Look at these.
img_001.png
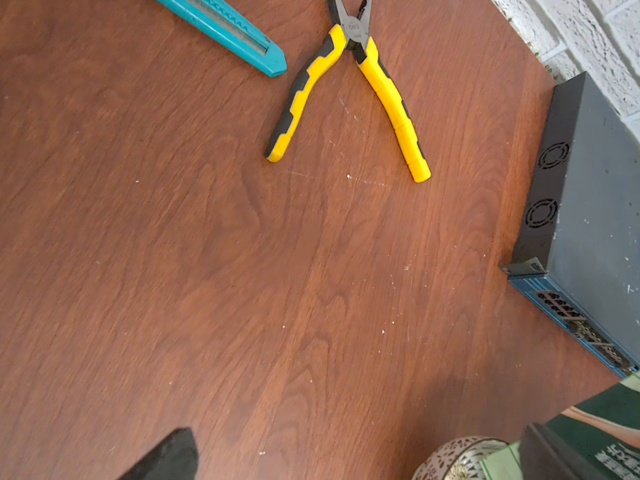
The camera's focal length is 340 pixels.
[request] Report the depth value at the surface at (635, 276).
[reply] 38.2 centimetres
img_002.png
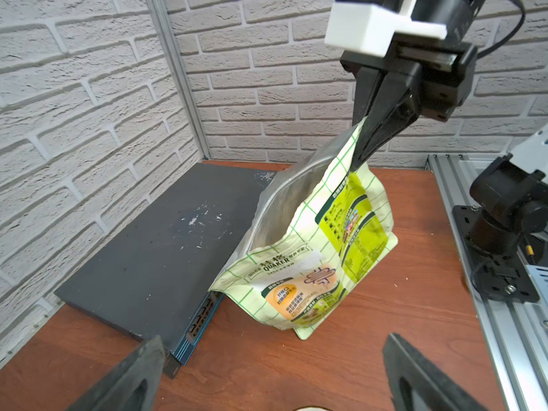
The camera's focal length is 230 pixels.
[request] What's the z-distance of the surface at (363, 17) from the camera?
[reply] 13.8 centimetres
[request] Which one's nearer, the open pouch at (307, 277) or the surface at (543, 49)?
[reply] the open pouch at (307, 277)
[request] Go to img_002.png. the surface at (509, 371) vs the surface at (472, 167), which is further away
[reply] the surface at (472, 167)
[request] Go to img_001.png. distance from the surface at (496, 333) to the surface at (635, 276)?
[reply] 22.8 centimetres
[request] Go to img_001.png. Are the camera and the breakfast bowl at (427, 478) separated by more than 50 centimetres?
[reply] no
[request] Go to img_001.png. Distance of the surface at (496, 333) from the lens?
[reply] 32.9 centimetres
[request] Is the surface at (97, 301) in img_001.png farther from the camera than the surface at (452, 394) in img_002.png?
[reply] yes
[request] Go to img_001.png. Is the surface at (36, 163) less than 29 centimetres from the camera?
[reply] yes
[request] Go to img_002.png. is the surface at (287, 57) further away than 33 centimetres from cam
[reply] yes
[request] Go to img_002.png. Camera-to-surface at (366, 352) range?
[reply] 31.7 centimetres
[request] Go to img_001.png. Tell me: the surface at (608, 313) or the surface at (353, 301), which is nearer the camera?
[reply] the surface at (353, 301)
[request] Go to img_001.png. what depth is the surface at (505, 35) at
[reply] 40.7 centimetres
